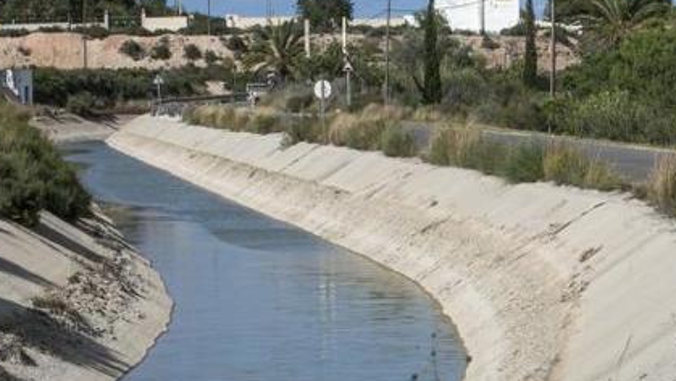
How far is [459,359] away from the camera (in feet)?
91.3

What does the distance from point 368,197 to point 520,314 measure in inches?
939

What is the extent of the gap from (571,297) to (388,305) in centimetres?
847

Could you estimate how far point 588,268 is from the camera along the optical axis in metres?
28.3

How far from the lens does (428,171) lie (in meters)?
50.0

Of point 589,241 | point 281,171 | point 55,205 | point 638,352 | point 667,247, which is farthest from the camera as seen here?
point 281,171

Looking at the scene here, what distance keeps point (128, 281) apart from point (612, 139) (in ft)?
91.9

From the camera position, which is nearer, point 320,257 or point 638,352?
point 638,352

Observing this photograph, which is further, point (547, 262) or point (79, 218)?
point (79, 218)

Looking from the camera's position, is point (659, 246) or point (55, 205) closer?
point (659, 246)

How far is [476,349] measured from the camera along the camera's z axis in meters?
28.3

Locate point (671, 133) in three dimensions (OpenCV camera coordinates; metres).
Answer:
(9.20, -1.58, 55.82)

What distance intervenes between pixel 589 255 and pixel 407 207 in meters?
18.1

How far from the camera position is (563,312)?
2616cm

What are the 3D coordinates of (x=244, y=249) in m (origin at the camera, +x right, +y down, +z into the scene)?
(-2.17, 1.37, 47.49)

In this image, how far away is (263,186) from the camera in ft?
218

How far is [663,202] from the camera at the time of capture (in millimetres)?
29132

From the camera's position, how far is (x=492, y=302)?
1245 inches

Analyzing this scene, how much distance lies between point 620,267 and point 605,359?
6.74 meters

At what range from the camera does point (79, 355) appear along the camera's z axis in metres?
27.8

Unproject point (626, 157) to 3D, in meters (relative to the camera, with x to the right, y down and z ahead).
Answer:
(6.78, -0.78, 47.61)

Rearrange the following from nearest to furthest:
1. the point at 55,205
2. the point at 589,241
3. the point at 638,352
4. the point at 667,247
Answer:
1. the point at 638,352
2. the point at 667,247
3. the point at 589,241
4. the point at 55,205

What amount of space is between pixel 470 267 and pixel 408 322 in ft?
13.9
